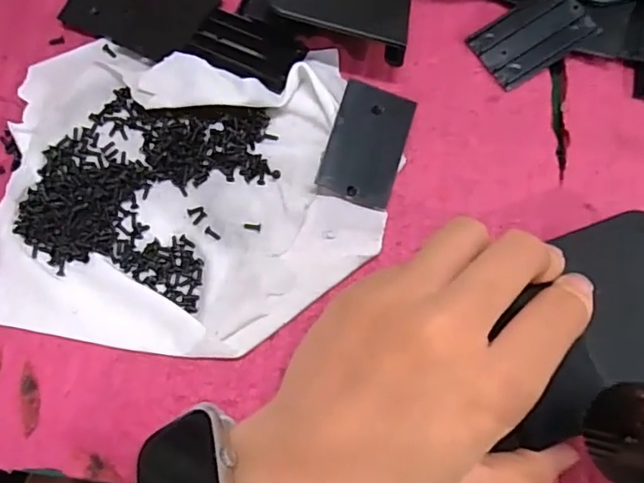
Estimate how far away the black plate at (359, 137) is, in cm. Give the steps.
Edges: (385, 90), (348, 201)
Physical size ≈ 5.6 cm
Apparent size = √((385 - 348)² + (201 - 90)²) = 117 px
Focal length ≈ 570 px
Depth = focal length · physical size / apparent size = 570 · 5.6 / 117 = 27.3 cm
